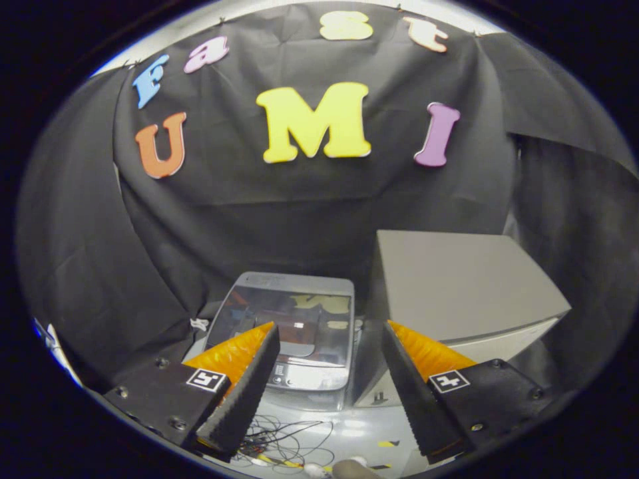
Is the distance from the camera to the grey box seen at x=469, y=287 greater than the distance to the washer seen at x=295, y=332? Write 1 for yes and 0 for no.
0
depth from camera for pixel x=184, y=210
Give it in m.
~0.825 meters
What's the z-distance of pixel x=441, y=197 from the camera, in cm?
~73.2 centimeters
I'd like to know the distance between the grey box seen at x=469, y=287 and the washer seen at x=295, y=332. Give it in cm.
~38.6 centimeters
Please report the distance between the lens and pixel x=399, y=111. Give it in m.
~0.553 meters
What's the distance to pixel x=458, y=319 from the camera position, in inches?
~8.2 inches
